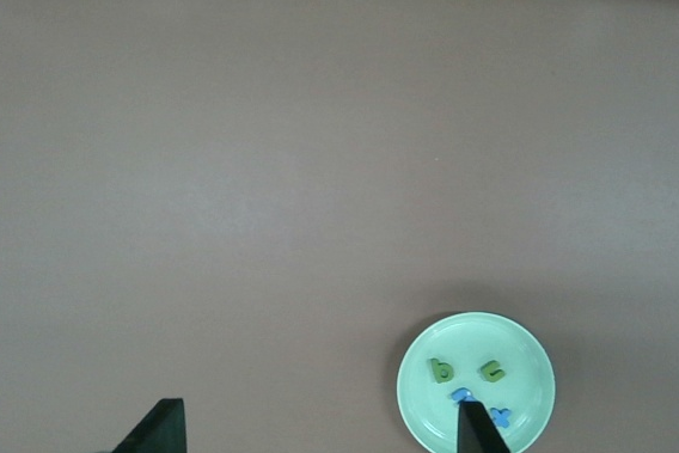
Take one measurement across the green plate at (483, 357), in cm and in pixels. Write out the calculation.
Physical size ≈ 20.0 cm
Edge pixels: (397, 395), (552, 375)
Size in the image = √((552 − 397)² + (395 − 375)²) = 156 px
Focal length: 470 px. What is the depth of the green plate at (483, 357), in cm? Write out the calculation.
Distance from the camera = focal length × physical size ÷ size in the image = 470 × 20.0 ÷ 156 = 60.3 cm
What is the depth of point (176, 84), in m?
0.627
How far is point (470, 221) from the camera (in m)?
0.615
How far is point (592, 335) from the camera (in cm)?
61.1
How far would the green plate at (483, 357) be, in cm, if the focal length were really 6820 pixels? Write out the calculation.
Distance from the camera = focal length × physical size ÷ size in the image = 6820 × 20.0 ÷ 156 = 874.4 cm
